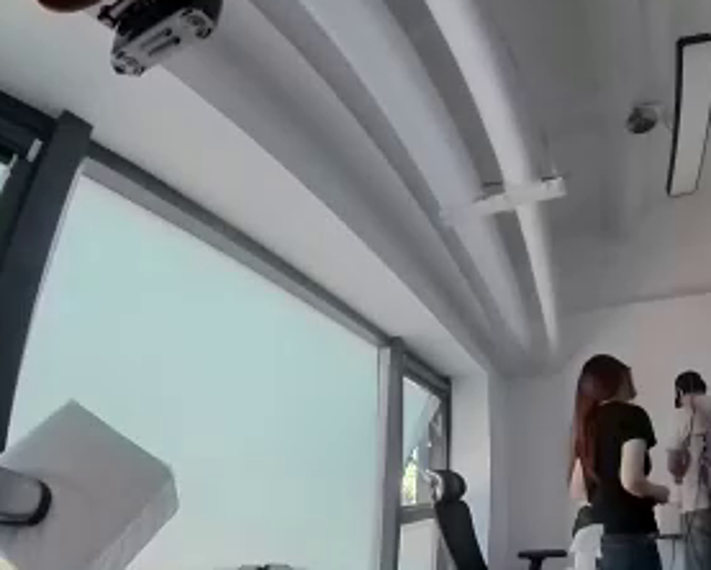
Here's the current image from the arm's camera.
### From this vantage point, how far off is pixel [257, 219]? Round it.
around 115 cm

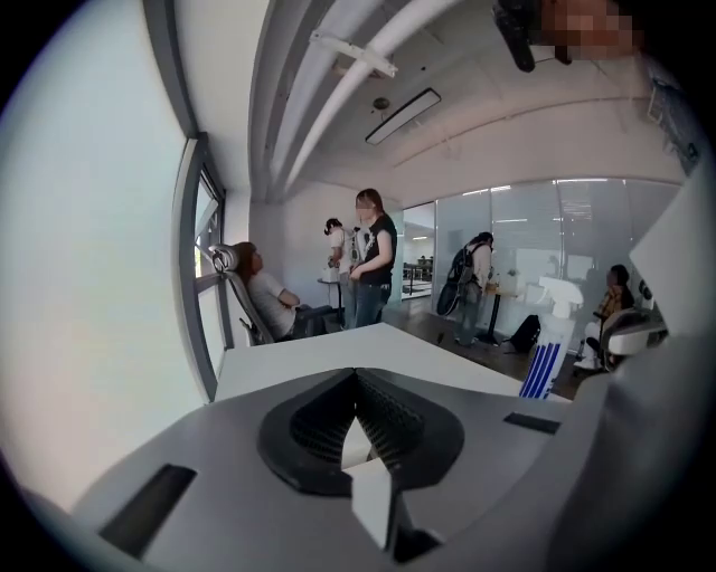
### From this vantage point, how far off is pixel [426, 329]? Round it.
around 260 cm

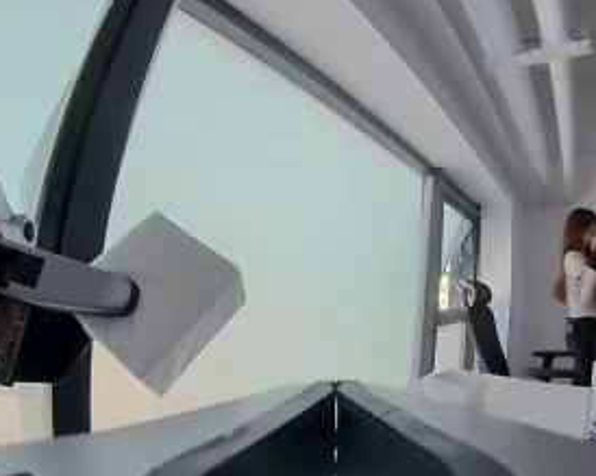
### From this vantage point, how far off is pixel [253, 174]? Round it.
around 103 cm

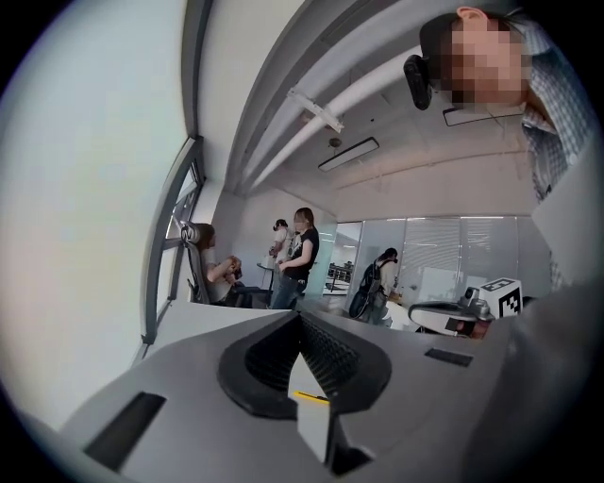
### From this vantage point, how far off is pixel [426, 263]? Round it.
around 212 cm

